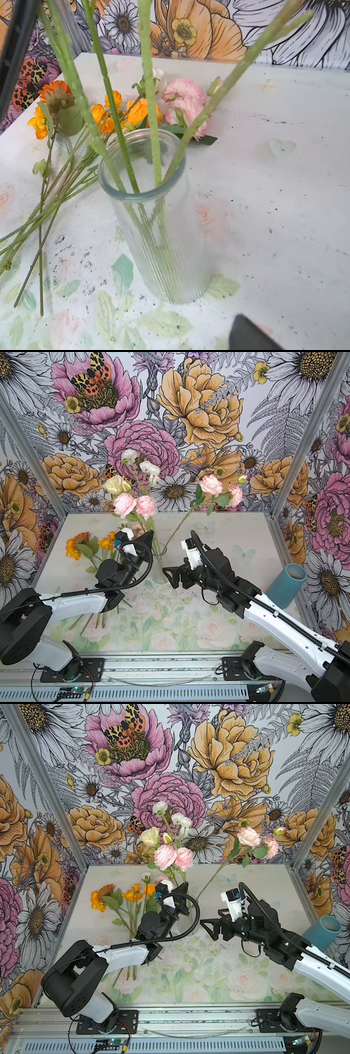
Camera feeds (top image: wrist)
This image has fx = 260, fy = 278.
### How much distance separates the camera from the surface at x=114, y=324?
The range from the camera to the surface at x=114, y=324 is 32.0 cm.

### How far is the loose pink flower seen at x=185, y=101 from where the picture was taken?
The picture puts the loose pink flower seen at x=185, y=101 at a depth of 44.4 cm.

### The surface at x=54, y=227 is less than 30 cm from camera, true? Return a boolean.
false

### please estimate depth for the surface at x=112, y=224
The surface at x=112, y=224 lies at roughly 40.4 cm from the camera.

### how far between the surface at x=114, y=324 and the loose pink flower seen at x=185, y=101
The surface at x=114, y=324 and the loose pink flower seen at x=185, y=101 sit about 32.1 cm from each other.

